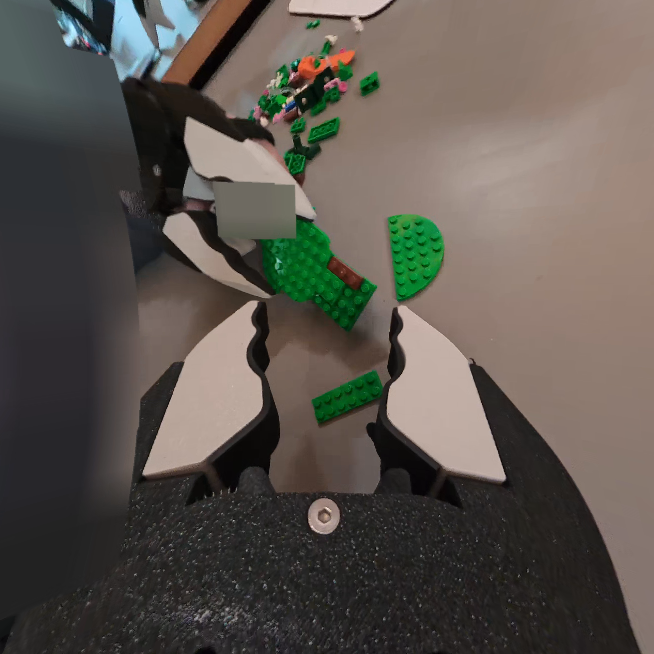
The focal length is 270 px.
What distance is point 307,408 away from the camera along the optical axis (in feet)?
0.609

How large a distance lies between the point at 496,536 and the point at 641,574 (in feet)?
0.349

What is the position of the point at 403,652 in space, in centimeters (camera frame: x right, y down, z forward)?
(1.0, 4.3, 3.6)

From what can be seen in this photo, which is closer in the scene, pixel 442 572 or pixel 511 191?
pixel 442 572

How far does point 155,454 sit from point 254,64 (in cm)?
53.3

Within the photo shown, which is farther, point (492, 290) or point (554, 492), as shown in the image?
point (492, 290)

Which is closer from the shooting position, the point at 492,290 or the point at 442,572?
the point at 442,572

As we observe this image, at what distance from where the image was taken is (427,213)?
0.182m

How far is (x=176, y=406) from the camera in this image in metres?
0.074

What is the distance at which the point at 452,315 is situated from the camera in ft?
0.507

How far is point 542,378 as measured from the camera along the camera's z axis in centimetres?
12.6

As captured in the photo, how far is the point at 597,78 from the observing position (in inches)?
5.97

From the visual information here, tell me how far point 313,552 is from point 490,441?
48 millimetres

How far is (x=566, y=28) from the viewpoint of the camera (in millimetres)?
169

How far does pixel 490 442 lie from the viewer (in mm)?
66

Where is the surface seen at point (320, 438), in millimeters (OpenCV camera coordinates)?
(-4, 71, 174)

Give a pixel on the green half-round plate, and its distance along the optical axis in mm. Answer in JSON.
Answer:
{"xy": [416, 255], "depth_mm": 175}

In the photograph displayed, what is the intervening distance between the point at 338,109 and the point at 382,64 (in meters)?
0.052
